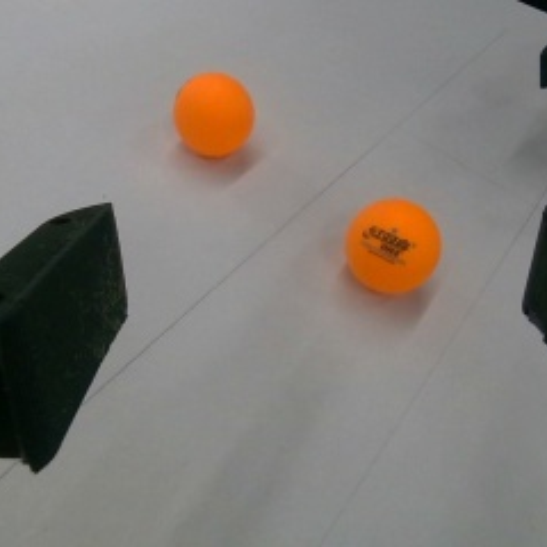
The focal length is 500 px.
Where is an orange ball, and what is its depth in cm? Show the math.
Location: (215, 105)
Edge pixels: (214, 74), (214, 156)
Size in the image = 156 - 74 = 82 px
Physical size ≈ 3.8 cm
Distance = focal length * physical size / size in the image = 500 * 3.8 / 82 = 23.2 cm
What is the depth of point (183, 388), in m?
0.180
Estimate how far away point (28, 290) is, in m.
0.068
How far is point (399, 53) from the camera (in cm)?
35.5
